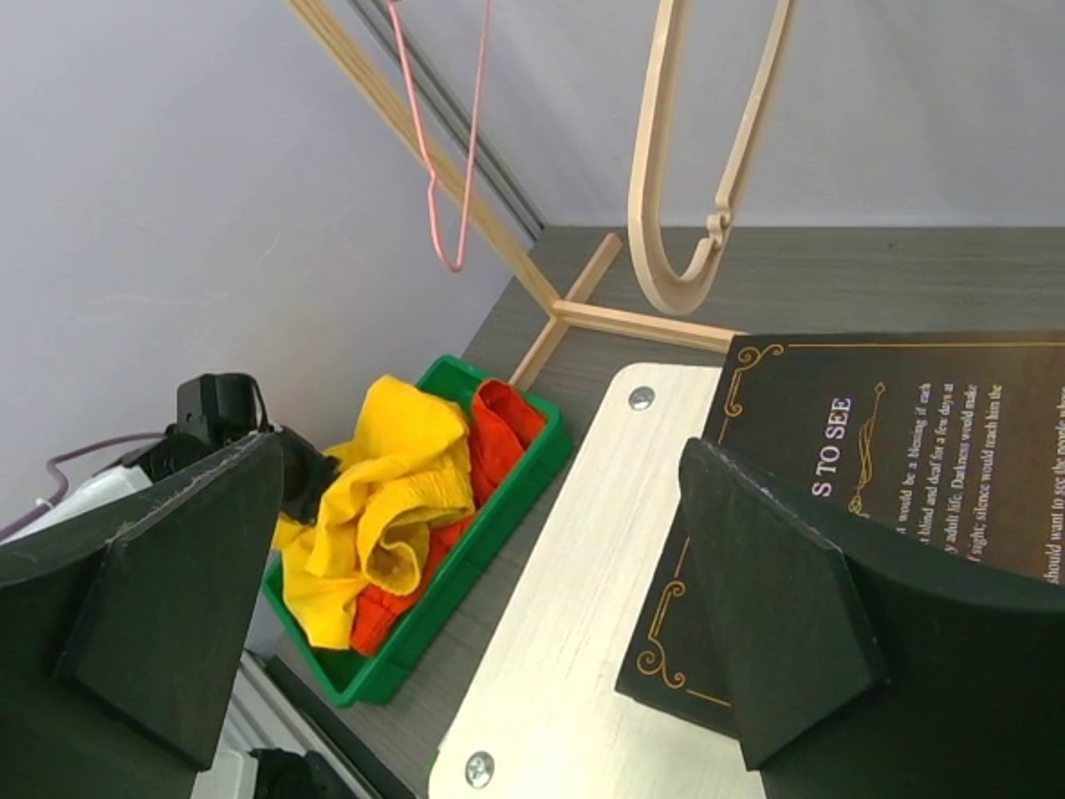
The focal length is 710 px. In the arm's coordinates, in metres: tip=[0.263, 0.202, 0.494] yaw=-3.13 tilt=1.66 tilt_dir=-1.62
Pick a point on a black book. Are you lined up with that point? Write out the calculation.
Black book: pixel (930, 433)
Where the gripper would land if it went straight down: (689, 653)
Offset right in the picture ~ 0.090 m
Offset up in the picture ~ 0.048 m
Picture right, in the arm's axes = (cos(yaw), sin(yaw)) = (cos(-3.13), sin(-3.13)) = (-1.000, -0.012)
Picture up, in the arm's axes = (-sin(yaw), cos(yaw)) = (0.012, -1.000)
Move = offset right * picture right + offset up * picture up = 0.090 * (-1.000, -0.012) + 0.048 * (0.012, -1.000) = (-0.089, -0.049) m
Target = tip + move = (0.263, 0.202) + (-0.089, -0.049) = (0.174, 0.153) m
Length of the move = sqrt((-0.089)**2 + (-0.049)**2) = 0.102 m
Lined up (within 0.02 m)? 0.102 >= 0.02, so no
